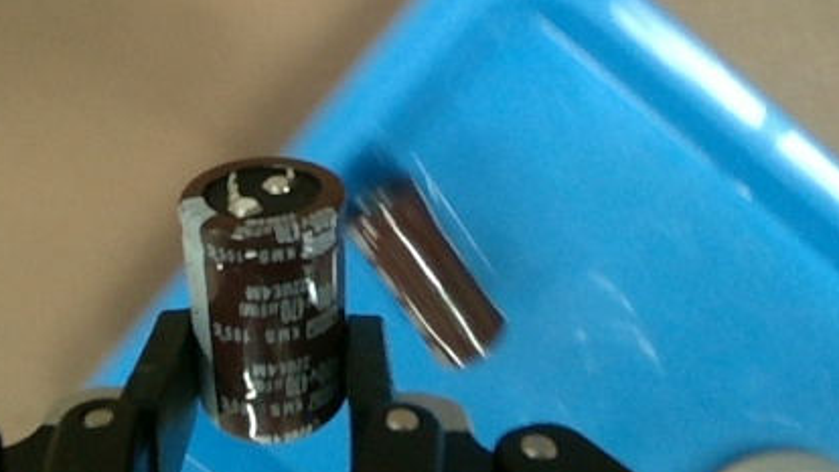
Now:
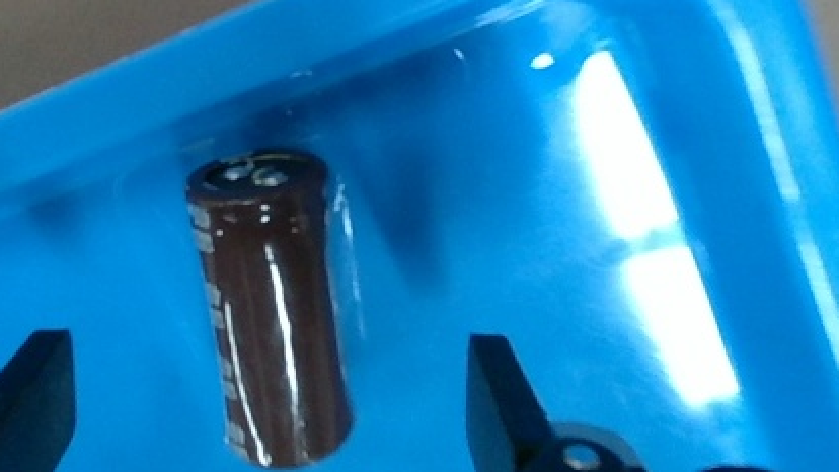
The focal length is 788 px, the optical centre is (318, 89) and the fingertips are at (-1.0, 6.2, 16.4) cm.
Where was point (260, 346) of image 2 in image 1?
[426, 295]
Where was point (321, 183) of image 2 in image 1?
[414, 190]
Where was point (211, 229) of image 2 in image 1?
[369, 239]
